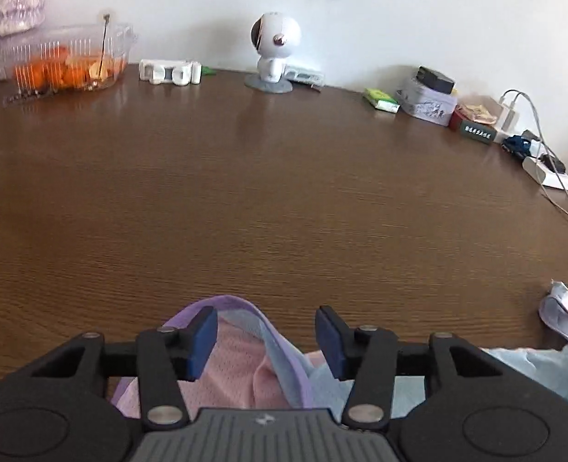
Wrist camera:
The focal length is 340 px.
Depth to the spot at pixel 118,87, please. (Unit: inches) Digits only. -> 18.3
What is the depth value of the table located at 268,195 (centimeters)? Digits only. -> 32.9
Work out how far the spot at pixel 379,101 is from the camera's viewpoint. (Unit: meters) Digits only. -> 0.587
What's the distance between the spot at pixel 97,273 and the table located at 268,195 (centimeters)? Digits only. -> 17.3
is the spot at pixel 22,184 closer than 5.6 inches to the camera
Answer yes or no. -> no
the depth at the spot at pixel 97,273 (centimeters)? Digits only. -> 22.1
